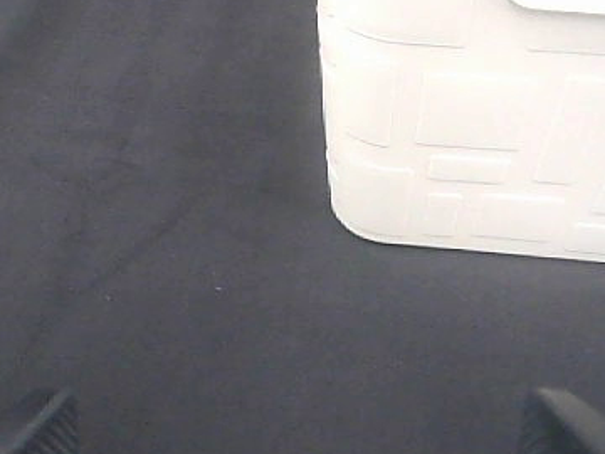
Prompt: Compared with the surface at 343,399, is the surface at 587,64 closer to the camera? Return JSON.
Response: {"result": true}

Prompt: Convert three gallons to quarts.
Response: 12 quarts

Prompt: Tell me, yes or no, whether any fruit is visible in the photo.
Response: No, there isn't any.

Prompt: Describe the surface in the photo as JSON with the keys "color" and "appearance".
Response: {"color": "dark grey", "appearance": "cloth-like with faint creases"}

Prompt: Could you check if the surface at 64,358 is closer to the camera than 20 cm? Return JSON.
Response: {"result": false}

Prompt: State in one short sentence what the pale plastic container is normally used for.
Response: It is normally used for storing or carrying things.

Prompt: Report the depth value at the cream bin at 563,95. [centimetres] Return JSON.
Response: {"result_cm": 34.4}

